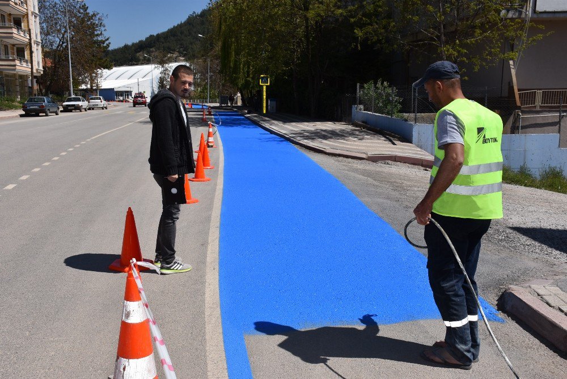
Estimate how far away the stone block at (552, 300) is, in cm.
455.9
